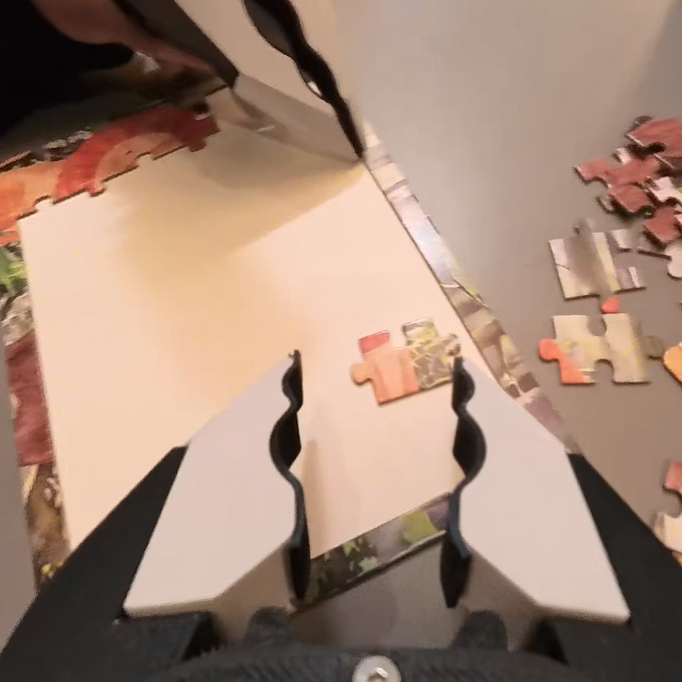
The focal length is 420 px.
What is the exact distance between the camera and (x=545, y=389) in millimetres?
162

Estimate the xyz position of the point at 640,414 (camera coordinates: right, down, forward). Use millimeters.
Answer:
(117, 29, 150)

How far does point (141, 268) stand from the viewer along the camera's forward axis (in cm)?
23.4

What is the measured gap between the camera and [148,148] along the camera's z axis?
0.903 ft

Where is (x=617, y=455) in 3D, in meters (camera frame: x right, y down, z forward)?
(0.105, 0.044, 0.145)

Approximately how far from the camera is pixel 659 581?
0.06 m

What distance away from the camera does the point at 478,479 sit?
0.08 metres

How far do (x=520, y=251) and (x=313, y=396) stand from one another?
11.6 centimetres

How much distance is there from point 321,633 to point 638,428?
142mm

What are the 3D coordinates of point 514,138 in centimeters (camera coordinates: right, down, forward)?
(9.2, -10.3, 22.5)

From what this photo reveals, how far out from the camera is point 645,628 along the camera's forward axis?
50 millimetres

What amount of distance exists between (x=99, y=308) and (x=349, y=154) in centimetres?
15.0

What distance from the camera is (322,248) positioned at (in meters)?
0.22

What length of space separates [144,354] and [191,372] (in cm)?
2.7

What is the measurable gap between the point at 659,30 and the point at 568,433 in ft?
0.79

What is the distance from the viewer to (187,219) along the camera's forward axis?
9.59 inches

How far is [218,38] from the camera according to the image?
20.0 centimetres

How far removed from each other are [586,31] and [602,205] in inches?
4.88
